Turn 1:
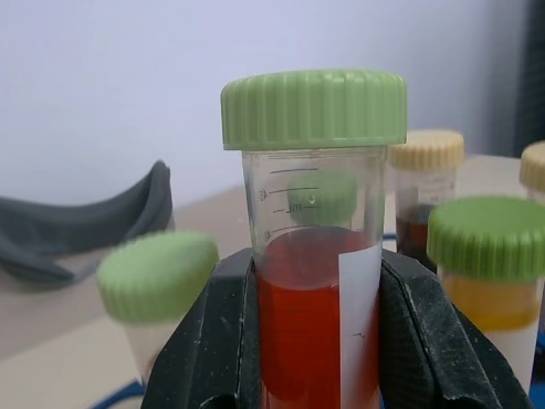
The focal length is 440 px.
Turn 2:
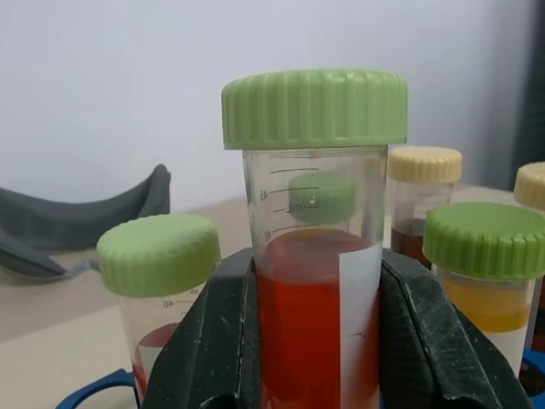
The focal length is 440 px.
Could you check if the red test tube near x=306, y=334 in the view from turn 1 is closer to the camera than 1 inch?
No
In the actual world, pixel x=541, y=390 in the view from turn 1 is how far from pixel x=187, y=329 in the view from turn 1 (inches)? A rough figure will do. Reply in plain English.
About 6 inches apart.
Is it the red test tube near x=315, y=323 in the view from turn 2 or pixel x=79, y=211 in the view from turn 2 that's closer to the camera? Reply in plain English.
I'd say the red test tube near x=315, y=323 in the view from turn 2.
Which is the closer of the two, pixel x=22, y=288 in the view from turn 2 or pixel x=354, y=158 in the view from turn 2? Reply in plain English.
Pixel x=354, y=158 in the view from turn 2, it seems.
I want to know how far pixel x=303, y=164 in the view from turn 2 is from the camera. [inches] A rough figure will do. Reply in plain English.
3 inches, roughly.
